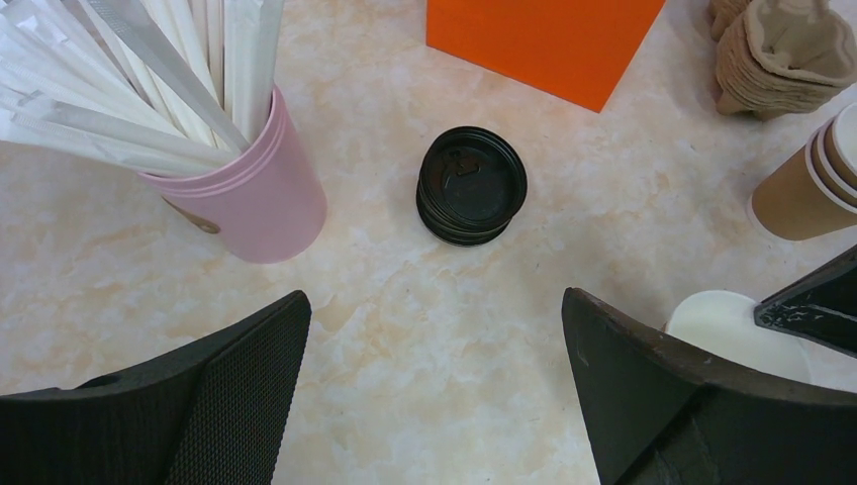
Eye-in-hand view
Q1. How far must you still advance to be level with the black lid at pixel (471, 189)? A rough figure will do.
A1. For the fingertips to be even with the black lid at pixel (471, 189), the arm must advance 199 millimeters.

Q2. Which side would I find the black lid at pixel (471, 189) on relative to my fingers, left or right?
A2. For alignment with the black lid at pixel (471, 189), the direction of travel is right.

Q3. Robot, how far forward along the gripper's pointing direction is the orange bag at pixel (561, 44) from your fingertips? A rough figure will do.
A3. The remaining forward travel before the fingers are even with the orange bag at pixel (561, 44) is 334 millimeters.

Q4. How far do I shift left or right to line up with the orange bag at pixel (561, 44)? A rough figure will do.
A4. For the fingers to line up with the orange bag at pixel (561, 44), the hand should shift 120 millimeters right.

